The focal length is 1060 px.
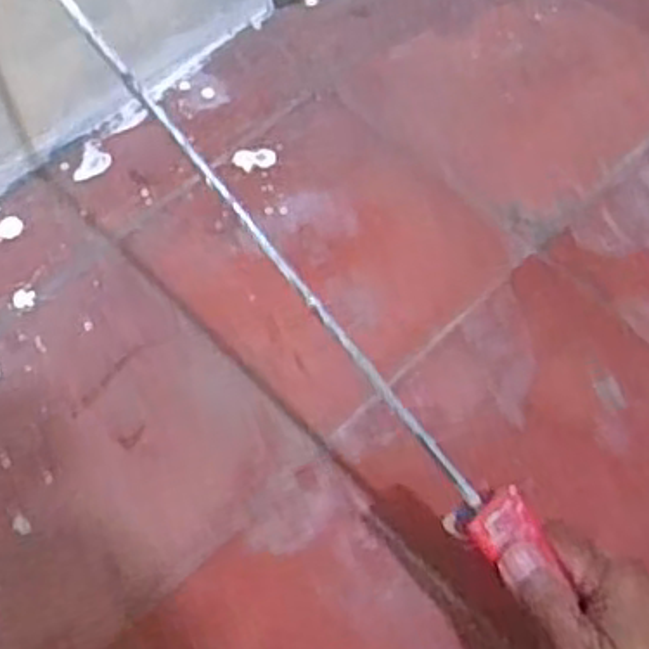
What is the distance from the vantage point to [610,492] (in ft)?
2.077

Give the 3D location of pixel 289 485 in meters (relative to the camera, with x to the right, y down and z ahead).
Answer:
(-0.020, 0.092, 0.633)

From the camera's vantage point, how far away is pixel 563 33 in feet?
2.645

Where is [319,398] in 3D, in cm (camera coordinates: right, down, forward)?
(-0.3, 4.4, 66.3)

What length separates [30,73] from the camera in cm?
68.7

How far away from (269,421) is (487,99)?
29.1 cm

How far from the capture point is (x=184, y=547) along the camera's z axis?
61.8 cm

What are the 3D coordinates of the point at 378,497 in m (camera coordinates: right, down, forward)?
(0.032, 0.101, 0.643)

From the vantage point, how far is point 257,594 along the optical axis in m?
0.605

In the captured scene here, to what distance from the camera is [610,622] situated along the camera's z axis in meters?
0.474

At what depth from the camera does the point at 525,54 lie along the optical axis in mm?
790

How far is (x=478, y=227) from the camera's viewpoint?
0.716 m

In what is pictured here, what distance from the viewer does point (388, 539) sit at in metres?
0.624
